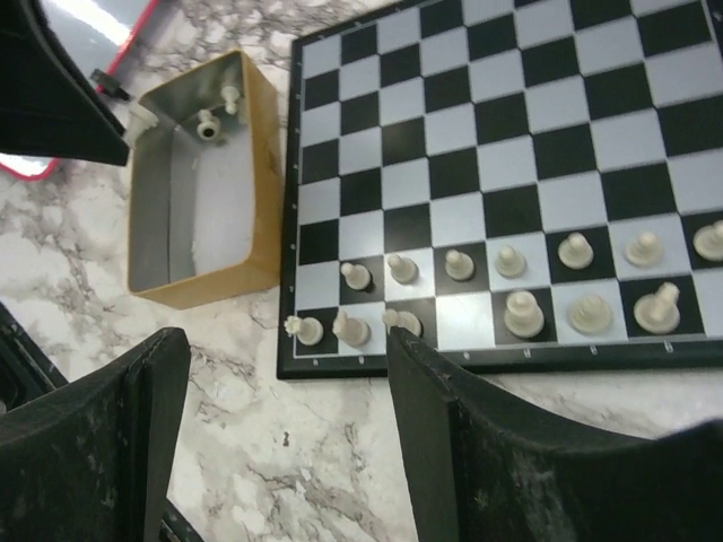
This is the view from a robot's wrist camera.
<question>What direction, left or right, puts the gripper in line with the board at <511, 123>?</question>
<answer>right</answer>
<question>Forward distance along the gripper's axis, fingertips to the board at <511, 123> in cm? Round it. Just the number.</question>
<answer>18</answer>
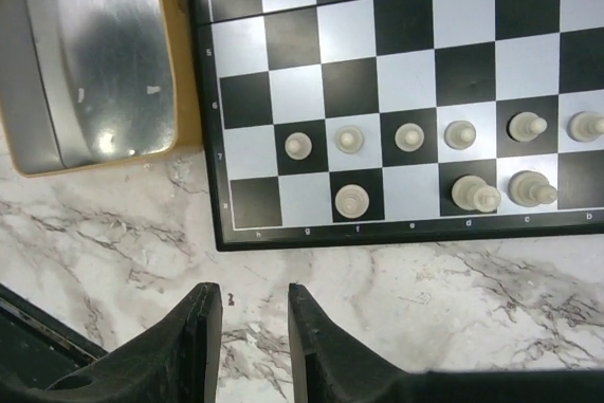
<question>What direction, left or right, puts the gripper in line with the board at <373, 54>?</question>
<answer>right</answer>
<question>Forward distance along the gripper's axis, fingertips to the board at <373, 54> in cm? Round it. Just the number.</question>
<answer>16</answer>
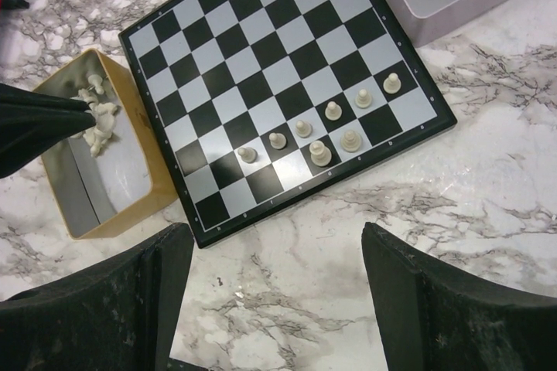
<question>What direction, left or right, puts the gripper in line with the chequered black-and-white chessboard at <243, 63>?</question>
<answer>left</answer>
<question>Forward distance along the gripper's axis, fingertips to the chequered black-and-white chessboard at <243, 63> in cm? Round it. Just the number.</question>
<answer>25</answer>
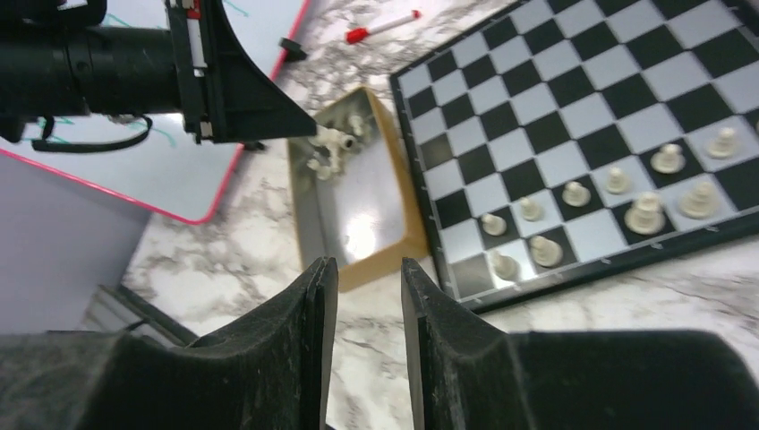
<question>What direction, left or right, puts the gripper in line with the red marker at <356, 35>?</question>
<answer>left</answer>
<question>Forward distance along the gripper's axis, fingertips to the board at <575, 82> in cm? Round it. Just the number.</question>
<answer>21</answer>
